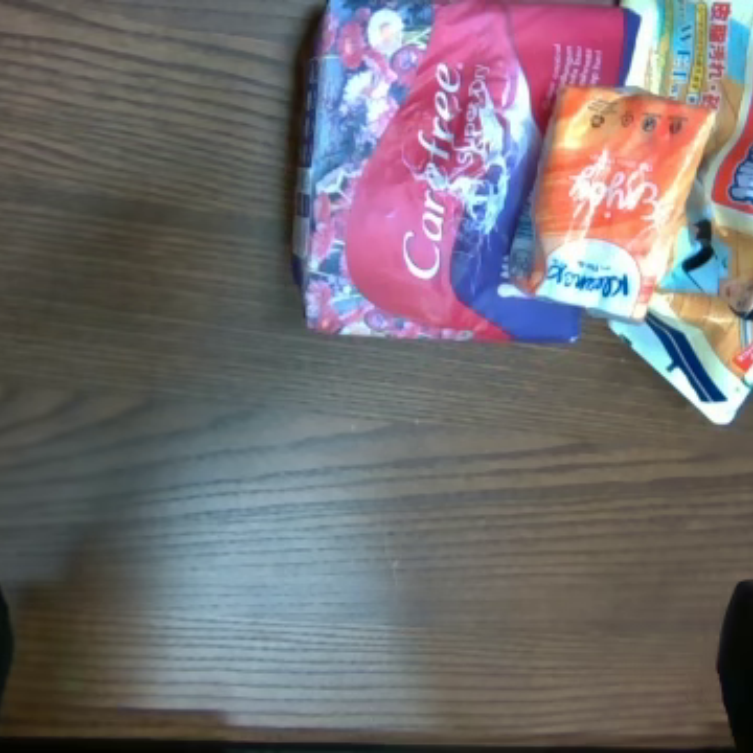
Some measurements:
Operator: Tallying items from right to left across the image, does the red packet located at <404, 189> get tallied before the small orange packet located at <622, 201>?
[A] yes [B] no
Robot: [B]
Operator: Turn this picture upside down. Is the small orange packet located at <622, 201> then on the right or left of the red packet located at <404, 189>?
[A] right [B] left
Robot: [B]
